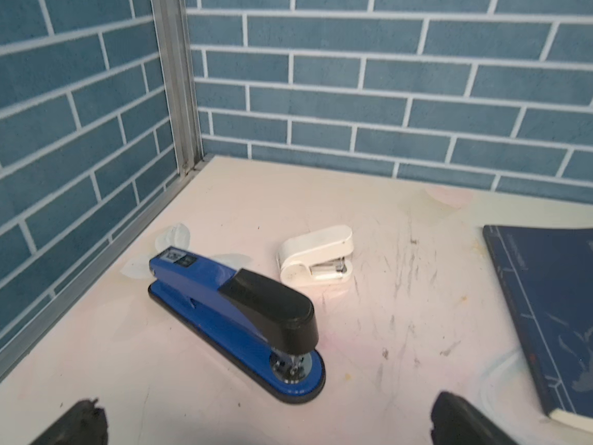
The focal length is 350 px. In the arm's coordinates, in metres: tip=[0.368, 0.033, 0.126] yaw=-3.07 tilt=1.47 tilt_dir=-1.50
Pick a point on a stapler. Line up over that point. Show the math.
Stapler: at (240, 319)
Spot straight below the gripper: below the picture
Offset right in the picture ~ -0.017 m
Offset up in the picture ~ 0.096 m
Picture right, in the arm's axes = (cos(yaw), sin(yaw)) = (cos(-3.07), sin(-3.07)) = (-0.997, -0.072)
Picture up, in the arm's axes = (-sin(yaw), cos(yaw)) = (0.072, -0.997)
Move = offset right * picture right + offset up * picture up = -0.017 * (-0.997, -0.072) + 0.096 * (0.072, -0.997) = (0.024, -0.094) m
New position = tip + move = (0.368, 0.033) + (0.024, -0.094) = (0.392, -0.061) m
Distance to move = sqrt(0.024**2 + (-0.094)**2) = 0.097 m
Lined up to begin with (within 0.02 m)? 0.097 >= 0.02, so no
